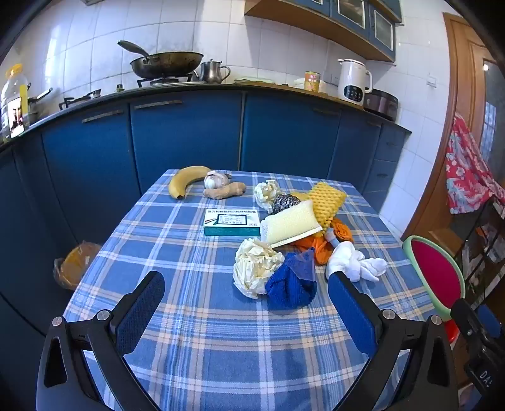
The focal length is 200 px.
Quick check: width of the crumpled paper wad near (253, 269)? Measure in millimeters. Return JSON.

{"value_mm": 45}

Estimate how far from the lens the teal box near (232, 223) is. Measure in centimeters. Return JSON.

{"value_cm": 30.9}

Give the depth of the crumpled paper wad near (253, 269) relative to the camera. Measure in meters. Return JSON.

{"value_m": 0.209}

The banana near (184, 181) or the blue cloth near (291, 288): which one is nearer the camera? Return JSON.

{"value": "blue cloth"}

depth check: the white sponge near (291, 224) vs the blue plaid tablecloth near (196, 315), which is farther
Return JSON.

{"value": "white sponge"}

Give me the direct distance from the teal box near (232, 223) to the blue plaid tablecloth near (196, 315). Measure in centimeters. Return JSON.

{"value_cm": 15.6}

